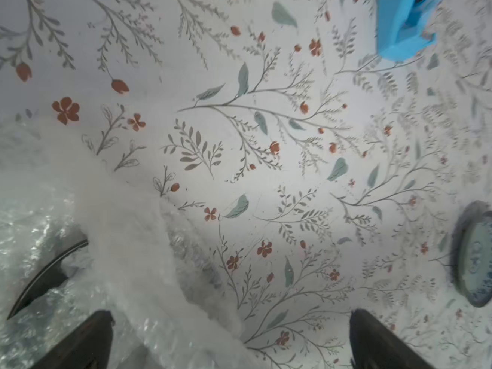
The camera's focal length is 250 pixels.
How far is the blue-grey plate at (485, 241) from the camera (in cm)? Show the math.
Physical size ≈ 15.8 cm
Opposite edges: (474, 305), (489, 211)
Size in the image = √((489 − 474)² + (305 − 211)²) = 95 px
Depth = focal length × physical size ÷ size in the image = 250 × 15.8 ÷ 95 = 41.6 cm
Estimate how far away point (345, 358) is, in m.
0.296
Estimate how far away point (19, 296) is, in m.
0.165
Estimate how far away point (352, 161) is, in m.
0.283
